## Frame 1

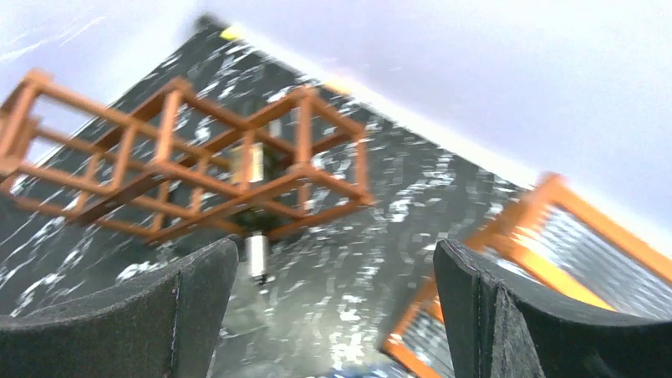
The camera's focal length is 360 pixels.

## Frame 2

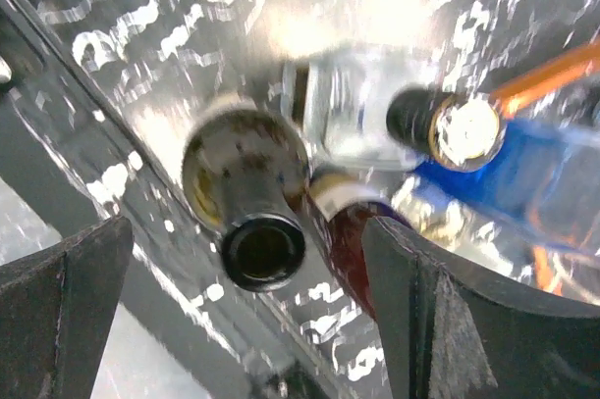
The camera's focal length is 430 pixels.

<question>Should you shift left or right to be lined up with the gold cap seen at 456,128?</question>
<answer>Should be right.</answer>
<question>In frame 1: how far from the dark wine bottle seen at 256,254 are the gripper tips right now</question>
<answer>approx 402 millimetres</answer>
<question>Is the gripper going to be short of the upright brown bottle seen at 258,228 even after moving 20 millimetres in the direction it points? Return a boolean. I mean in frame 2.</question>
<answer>false</answer>
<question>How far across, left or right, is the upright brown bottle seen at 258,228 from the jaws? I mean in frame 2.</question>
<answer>Around 3 millimetres right.</answer>
